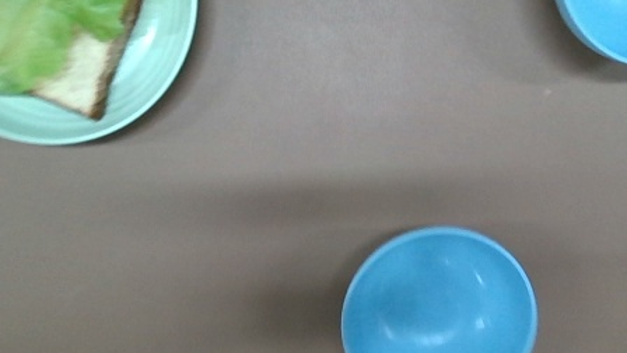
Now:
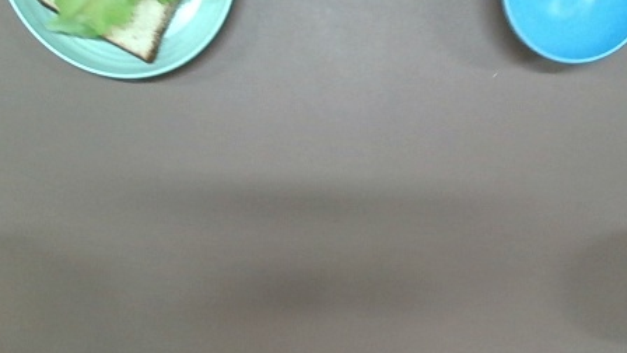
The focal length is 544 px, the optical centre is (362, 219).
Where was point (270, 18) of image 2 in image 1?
[249, 47]
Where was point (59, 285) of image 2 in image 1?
out of view
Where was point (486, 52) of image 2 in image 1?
[534, 63]
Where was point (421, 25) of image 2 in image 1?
[447, 36]
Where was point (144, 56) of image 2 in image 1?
[89, 112]
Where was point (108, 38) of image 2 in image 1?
[38, 93]
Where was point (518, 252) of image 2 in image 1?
[595, 315]
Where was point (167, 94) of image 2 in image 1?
[124, 157]
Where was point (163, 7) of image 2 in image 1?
[105, 46]
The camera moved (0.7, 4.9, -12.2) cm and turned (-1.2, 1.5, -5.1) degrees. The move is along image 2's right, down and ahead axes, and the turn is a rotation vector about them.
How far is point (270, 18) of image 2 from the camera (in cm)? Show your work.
Same point in image 1: (249, 47)
Lens distortion: small
Corrected for the turn = (249, 47) rotated by (1.2, -1.5, 5.1) degrees = (250, 23)
Parallax in x = 250 − 270 = -20 px
Pixels from centre = 250 − 362 = -112 px
Depth = (focal length × move right − pixels from centre × move ahead) ÷ parallax = (544 × 0.7 − (-112) × (-12.2)) ÷ (-20) = (380.8 − 1366.4) ÷ (-20) = -985.6 ÷ (-20) = 49.3 cm
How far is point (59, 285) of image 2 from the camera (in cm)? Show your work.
Same point in image 1: out of view, so can't triangulate
Depth ≈ 53.8 cm
